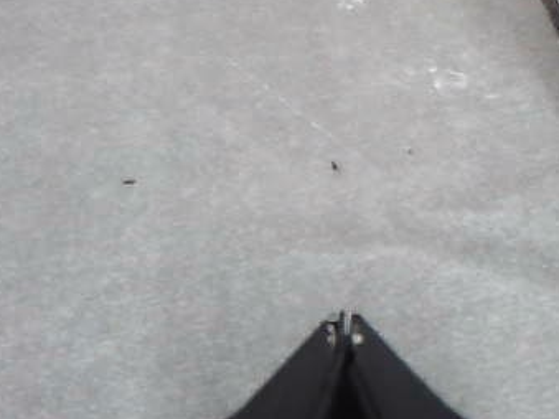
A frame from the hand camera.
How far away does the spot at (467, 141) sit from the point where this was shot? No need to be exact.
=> Depth: 27 centimeters.
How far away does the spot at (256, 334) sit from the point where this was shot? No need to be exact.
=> Depth: 22 centimeters.
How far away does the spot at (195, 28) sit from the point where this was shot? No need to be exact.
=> Depth: 33 centimeters.
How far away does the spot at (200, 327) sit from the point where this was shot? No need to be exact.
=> Depth: 22 centimeters.
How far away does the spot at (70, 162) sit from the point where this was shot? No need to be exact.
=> Depth: 28 centimeters.
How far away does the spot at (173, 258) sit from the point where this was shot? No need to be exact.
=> Depth: 24 centimeters.
